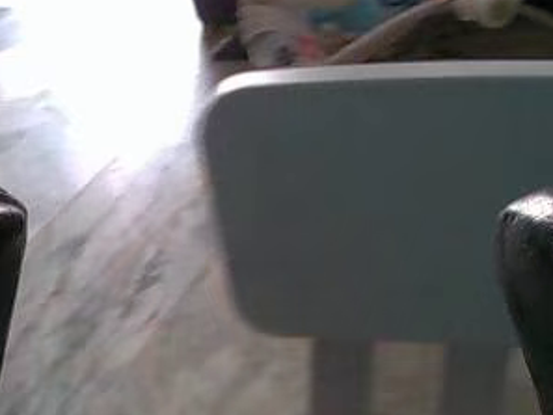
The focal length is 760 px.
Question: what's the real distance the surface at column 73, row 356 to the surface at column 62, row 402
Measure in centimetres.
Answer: 8.1 centimetres

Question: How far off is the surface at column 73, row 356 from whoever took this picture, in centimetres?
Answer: 110.2 centimetres

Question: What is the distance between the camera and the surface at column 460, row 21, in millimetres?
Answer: 1319 millimetres

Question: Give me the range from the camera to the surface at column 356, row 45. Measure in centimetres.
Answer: 125.1 centimetres

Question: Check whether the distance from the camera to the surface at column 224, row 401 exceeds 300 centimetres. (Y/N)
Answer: N

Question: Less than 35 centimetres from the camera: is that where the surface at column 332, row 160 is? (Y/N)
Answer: N

